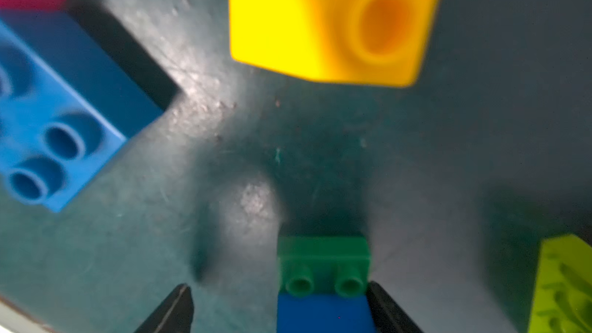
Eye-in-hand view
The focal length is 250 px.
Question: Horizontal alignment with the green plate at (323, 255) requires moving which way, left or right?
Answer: right

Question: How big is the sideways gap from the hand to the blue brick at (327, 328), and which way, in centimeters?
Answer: right: 1.8 cm

